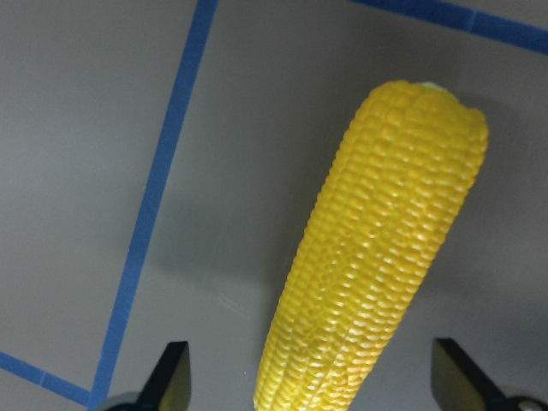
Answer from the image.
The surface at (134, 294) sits 20.6 cm from the camera.
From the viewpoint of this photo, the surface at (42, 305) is 21.6 cm away.
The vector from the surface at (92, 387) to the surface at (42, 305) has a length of 5.3 cm.
